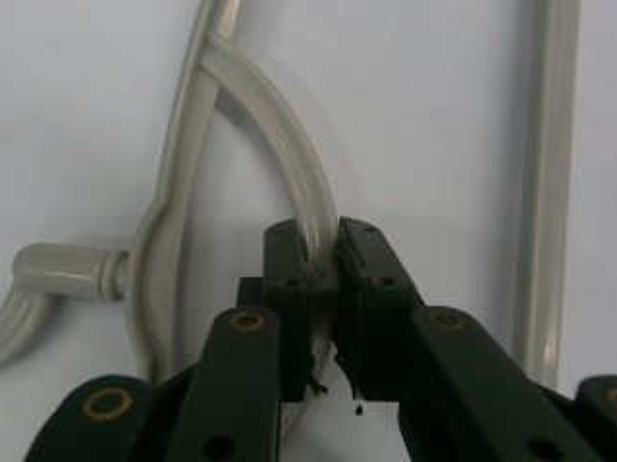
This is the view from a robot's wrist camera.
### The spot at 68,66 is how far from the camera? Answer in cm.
Estimated at 11.1 cm.

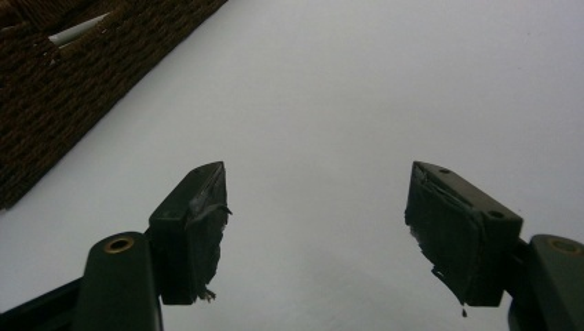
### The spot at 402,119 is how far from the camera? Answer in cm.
Estimated at 22.2 cm.

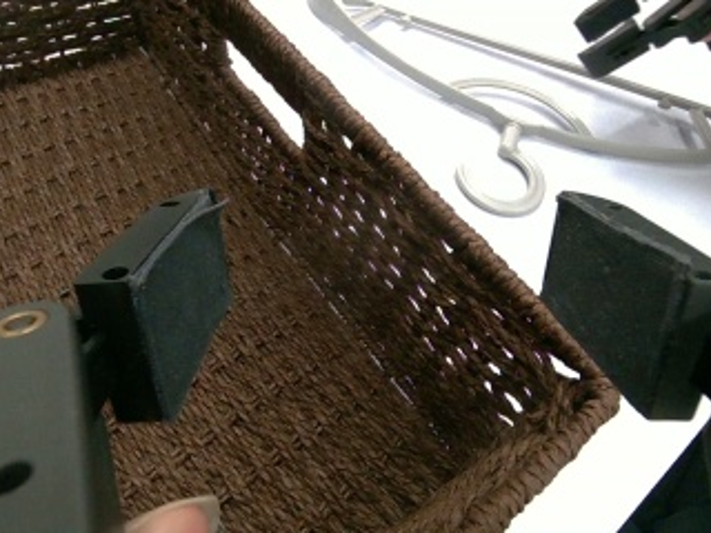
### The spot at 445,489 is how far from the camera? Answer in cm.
Estimated at 18.7 cm.

